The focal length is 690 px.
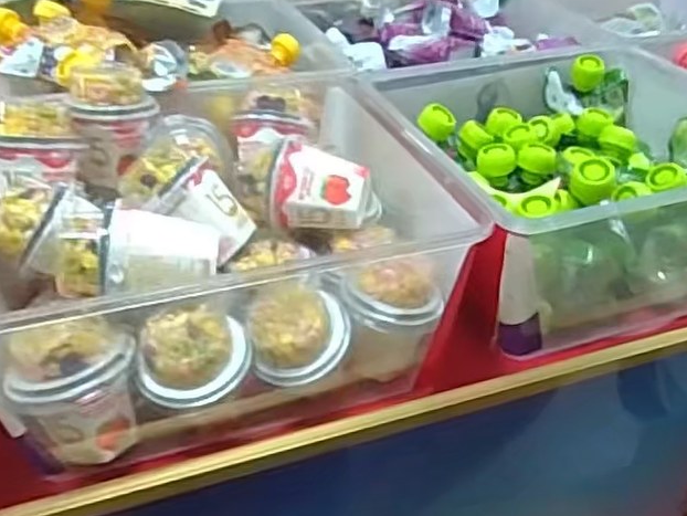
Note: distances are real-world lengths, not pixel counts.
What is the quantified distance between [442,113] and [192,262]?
11.29 inches

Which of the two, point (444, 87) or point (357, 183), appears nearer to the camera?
point (357, 183)

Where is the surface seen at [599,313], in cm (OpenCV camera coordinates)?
(19.6, 4.2, 51.1)

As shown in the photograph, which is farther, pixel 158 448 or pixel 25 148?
pixel 25 148

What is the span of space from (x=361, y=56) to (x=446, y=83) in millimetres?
117

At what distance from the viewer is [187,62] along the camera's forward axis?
2.420ft

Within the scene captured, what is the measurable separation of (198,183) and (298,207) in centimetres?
6.8

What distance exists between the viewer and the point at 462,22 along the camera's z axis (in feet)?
2.561

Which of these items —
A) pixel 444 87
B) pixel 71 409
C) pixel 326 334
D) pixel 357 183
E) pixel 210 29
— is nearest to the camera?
pixel 71 409

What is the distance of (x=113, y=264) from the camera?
1.299ft

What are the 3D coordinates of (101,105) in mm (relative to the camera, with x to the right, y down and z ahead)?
(-176, -111, 526)

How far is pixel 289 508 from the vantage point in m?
0.948

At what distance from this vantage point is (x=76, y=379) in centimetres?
39.1

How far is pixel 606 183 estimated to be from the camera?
1.511 ft

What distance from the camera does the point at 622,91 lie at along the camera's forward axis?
681 millimetres

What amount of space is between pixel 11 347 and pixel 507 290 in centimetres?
29.5

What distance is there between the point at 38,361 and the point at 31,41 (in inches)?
14.30

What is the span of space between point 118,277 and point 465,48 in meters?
0.438

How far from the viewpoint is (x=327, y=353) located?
0.428 metres

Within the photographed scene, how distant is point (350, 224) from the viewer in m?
0.488

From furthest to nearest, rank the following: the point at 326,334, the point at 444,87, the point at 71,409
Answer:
the point at 444,87
the point at 326,334
the point at 71,409

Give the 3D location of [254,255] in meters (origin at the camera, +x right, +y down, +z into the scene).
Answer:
(-0.061, -0.001, 0.489)

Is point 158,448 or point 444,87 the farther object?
point 444,87
